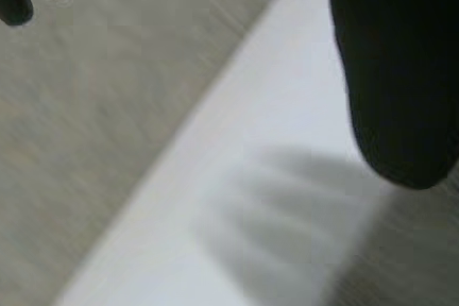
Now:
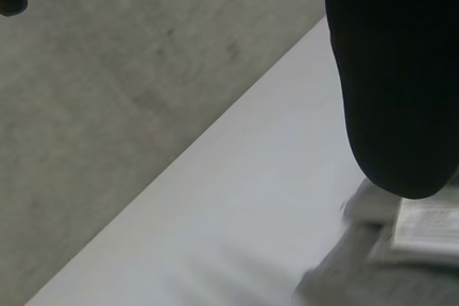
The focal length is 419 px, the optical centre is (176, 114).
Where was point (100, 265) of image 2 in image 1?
[192, 156]
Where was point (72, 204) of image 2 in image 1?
[144, 103]
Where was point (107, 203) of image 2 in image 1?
[183, 96]
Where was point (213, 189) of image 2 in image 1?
[318, 32]
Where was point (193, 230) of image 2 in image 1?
[308, 77]
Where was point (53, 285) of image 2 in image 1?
[143, 193]
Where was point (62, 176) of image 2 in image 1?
[125, 73]
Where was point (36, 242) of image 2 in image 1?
[113, 151]
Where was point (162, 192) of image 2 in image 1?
[245, 66]
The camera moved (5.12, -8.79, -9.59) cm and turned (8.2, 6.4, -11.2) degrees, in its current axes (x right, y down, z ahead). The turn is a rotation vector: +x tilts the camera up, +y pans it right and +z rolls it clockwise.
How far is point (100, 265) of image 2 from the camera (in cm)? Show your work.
Same point in image 1: (192, 156)
Lens distortion: small
Without the rotation = (192, 156) rotated by (-8.2, -6.4, 11.2) degrees = (130, 216)
Shift in y = 216 - 265 = -49 px
Pixels from centre = 216 - 114 = 102 px
Depth = (focal length * move down - pixels from centre * move ahead) / shift = (419 * (-8.79) - 102 * (-9.59)) / (-49) = (-3683.01 - (-978.18)) / (-49) = -2704.83 / (-49) = 55.2 cm
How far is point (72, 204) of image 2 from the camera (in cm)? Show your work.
Same point in image 1: (144, 103)
Lens distortion: small
Without the rotation = (144, 103) rotated by (-8.2, -6.4, 11.2) degrees = (93, 152)
Shift in y = 152 - 204 = -52 px
Pixels from centre = 152 - 114 = 38 px
Depth = (focal length * move down - pixels from centre * move ahead) / shift = (419 * (-8.79) - 38 * (-9.59)) / (-52) = (-3683.01 - (-364.42)) / (-52) = -3318.59 / (-52) = 63.8 cm
